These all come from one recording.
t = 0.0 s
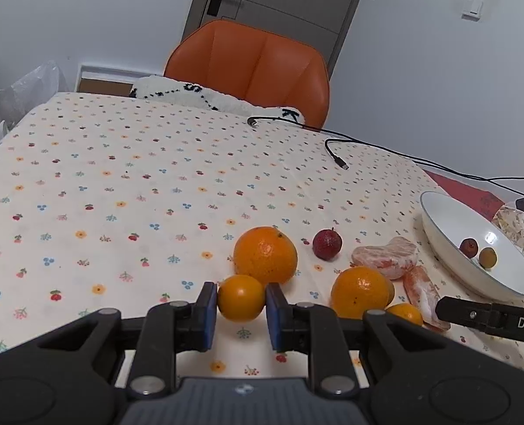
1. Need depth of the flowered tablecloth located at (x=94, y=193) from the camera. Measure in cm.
23.6 cm
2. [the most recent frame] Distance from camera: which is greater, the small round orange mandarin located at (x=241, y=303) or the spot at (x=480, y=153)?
the spot at (x=480, y=153)
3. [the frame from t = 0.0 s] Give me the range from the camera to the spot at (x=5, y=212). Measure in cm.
17.9 cm
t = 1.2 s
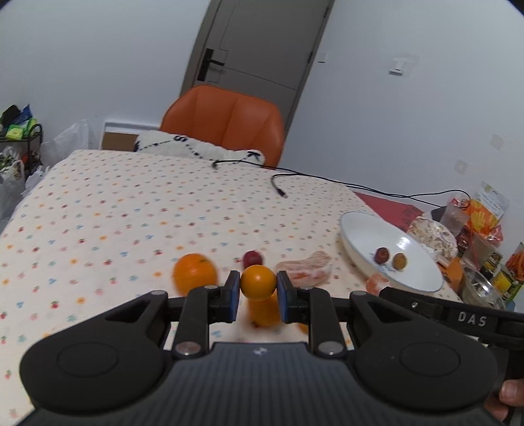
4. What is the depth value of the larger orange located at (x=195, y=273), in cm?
19.4 cm
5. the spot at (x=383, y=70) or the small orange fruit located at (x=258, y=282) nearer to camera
the small orange fruit located at (x=258, y=282)
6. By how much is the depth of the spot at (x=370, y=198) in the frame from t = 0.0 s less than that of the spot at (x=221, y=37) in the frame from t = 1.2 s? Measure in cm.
88.2 cm
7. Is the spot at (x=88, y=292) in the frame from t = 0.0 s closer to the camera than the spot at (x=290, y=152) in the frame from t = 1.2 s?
yes
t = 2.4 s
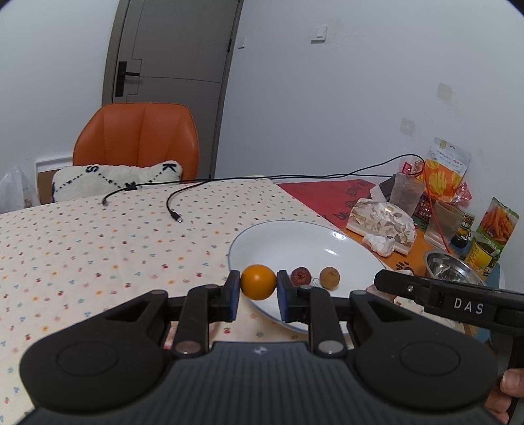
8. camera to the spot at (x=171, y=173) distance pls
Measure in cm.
74.0 cm
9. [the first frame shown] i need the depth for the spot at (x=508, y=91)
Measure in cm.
81.2 cm
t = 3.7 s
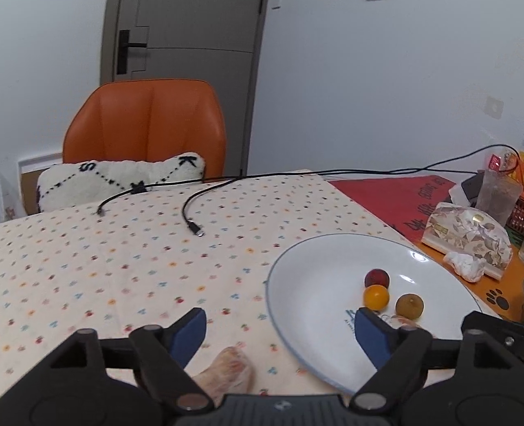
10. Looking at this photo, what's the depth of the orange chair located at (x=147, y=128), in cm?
81.4 cm
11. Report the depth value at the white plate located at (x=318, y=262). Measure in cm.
29.7 cm
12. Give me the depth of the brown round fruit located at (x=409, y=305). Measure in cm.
24.3 cm
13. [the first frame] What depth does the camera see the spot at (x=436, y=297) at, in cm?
22.9 cm
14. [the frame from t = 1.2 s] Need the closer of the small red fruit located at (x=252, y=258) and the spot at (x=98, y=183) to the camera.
the small red fruit located at (x=252, y=258)
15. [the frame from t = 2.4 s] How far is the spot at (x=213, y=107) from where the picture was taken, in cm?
166.2 cm
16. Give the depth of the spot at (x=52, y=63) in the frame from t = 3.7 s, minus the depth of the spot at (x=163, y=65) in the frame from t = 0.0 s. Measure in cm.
-39.5 cm
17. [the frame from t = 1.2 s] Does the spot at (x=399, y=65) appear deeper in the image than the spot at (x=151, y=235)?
yes
